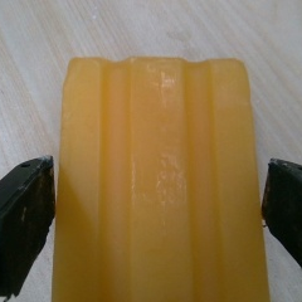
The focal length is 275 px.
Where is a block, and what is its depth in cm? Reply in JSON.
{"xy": [158, 126], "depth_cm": 10.0}
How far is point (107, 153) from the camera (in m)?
0.10
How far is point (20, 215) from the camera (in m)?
0.07
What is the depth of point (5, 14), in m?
0.14
